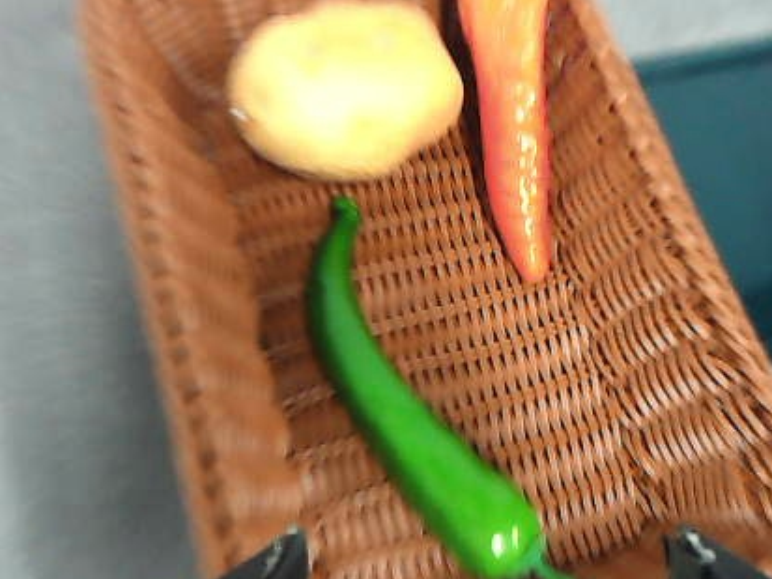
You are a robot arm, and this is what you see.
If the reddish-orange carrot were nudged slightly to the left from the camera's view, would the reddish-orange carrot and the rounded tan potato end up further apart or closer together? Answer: Closer together.
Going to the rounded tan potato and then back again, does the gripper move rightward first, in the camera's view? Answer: No.
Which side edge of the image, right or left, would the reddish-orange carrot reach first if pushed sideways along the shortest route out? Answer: Right.
